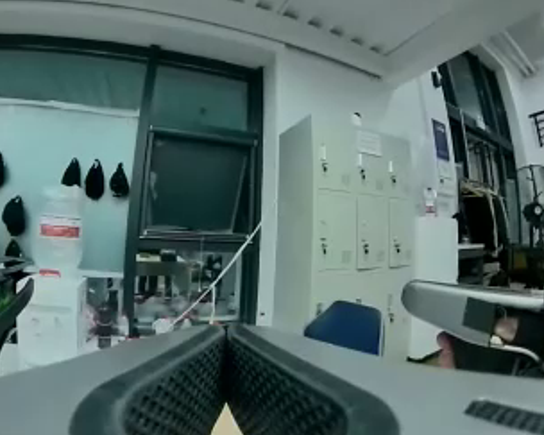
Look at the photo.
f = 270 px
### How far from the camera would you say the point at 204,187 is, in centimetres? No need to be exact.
The depth of the point at 204,187 is 253 centimetres.

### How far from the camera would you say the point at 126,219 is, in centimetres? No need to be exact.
The depth of the point at 126,219 is 207 centimetres.

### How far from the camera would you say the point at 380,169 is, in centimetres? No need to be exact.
The depth of the point at 380,169 is 214 centimetres.

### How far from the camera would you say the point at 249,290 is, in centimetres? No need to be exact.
The depth of the point at 249,290 is 266 centimetres.

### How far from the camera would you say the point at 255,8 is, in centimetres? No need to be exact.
The depth of the point at 255,8 is 225 centimetres.

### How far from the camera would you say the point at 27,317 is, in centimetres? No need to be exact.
The depth of the point at 27,317 is 109 centimetres.

